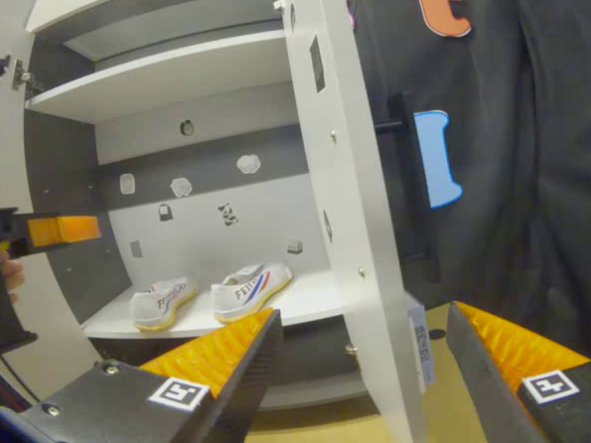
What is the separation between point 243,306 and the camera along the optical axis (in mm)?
461

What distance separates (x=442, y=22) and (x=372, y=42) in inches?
9.34

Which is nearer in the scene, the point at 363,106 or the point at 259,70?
the point at 363,106

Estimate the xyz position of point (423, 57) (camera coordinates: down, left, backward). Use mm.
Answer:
(-516, -341, -717)

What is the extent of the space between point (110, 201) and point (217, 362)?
72.5cm

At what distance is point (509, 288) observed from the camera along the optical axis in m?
0.851

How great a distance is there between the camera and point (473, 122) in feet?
2.409

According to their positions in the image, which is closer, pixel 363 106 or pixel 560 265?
pixel 363 106

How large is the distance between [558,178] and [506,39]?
50.6 centimetres

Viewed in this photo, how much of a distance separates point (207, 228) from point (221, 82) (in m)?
0.360

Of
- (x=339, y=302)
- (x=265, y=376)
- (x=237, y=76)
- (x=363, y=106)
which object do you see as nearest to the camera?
(x=265, y=376)

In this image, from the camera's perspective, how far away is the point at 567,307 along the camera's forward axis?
0.683 meters

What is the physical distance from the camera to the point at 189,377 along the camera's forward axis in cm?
9.7

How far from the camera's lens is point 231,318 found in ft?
1.485

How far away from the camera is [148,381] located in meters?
0.082

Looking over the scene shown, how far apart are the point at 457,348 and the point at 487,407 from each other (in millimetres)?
50

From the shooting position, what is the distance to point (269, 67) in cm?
51.4

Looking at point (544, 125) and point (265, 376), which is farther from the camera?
point (544, 125)

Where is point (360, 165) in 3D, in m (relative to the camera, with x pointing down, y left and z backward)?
(-0.031, -0.032, -0.153)

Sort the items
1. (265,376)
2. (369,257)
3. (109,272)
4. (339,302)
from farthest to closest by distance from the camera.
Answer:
1. (109,272)
2. (339,302)
3. (369,257)
4. (265,376)

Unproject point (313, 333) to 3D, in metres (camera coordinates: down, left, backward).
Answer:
(0.303, -0.032, -0.717)

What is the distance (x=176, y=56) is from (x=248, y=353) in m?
0.442

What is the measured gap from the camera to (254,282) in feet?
1.685
